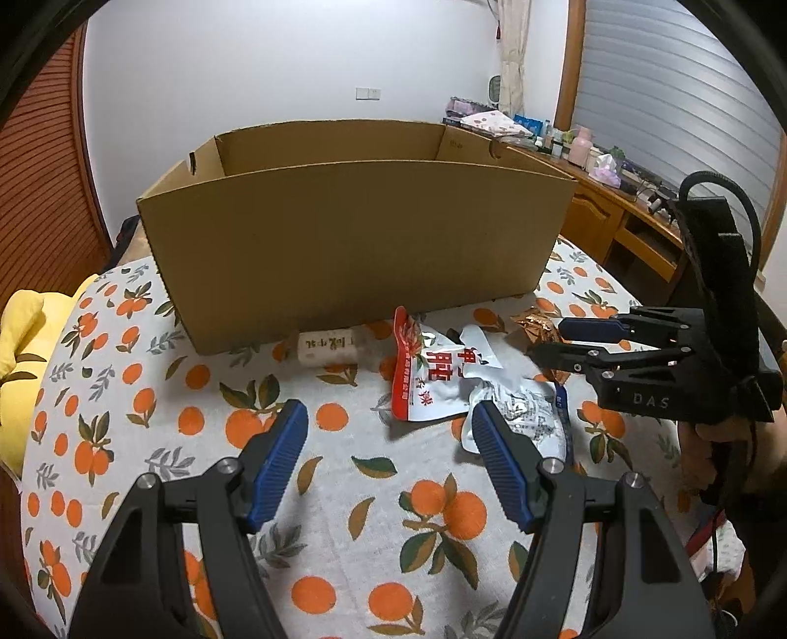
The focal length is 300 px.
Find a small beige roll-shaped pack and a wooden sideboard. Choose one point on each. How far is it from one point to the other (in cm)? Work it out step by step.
Small beige roll-shaped pack: at (327, 346), depth ≈ 19.2 cm
Wooden sideboard: at (629, 216), depth ≈ 92.6 cm
Gap in the image plane ≈ 116.1 cm
Depth gap = 92.6 - 19.2 = 73.4 cm
Straight-line distance = √(gap in the image plane² + depth gap²) = √(116.1² + 73.4²) = 137.4 cm
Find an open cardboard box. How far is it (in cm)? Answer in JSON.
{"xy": [354, 236], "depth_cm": 16.8}
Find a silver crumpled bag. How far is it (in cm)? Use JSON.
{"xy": [526, 418], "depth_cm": 16.2}
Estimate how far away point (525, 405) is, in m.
0.166
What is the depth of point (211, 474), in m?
0.067
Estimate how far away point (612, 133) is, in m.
1.125
